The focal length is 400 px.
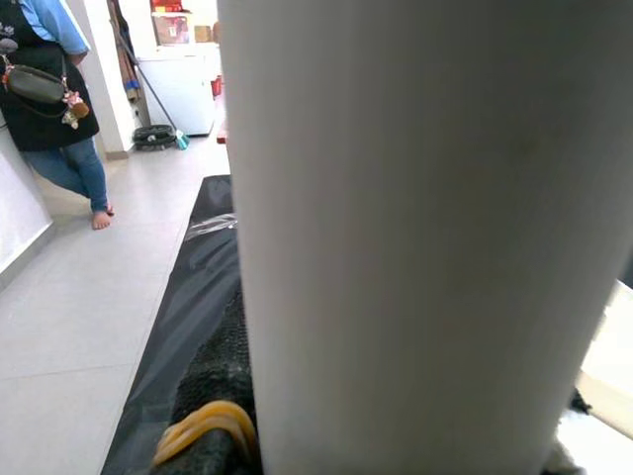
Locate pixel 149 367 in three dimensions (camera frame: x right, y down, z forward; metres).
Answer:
(-0.157, 0.121, 0.364)

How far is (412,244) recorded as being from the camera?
46 mm

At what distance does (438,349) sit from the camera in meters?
0.051

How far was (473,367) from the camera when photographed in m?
0.052

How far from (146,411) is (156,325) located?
0.358ft

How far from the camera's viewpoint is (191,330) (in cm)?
40.6

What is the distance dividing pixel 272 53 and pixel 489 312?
4.0 centimetres

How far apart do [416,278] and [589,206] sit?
0.067 ft

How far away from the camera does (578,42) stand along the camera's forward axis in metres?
0.038

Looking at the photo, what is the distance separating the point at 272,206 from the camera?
0.051m

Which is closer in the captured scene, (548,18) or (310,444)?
(548,18)

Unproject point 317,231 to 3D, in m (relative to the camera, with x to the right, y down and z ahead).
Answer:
(0.000, 0.000, 0.049)

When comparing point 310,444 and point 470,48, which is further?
point 310,444

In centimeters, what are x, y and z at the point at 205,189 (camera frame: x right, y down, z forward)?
(-21.2, -8.3, 72.6)

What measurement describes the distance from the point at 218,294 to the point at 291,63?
17.25 inches

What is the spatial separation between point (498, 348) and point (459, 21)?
3.8 centimetres

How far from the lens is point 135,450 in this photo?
11.57 inches

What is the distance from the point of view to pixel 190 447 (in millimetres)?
63

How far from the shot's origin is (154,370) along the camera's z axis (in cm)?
36.0

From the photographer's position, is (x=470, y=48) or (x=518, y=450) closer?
(x=470, y=48)

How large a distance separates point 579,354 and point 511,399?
1.2cm
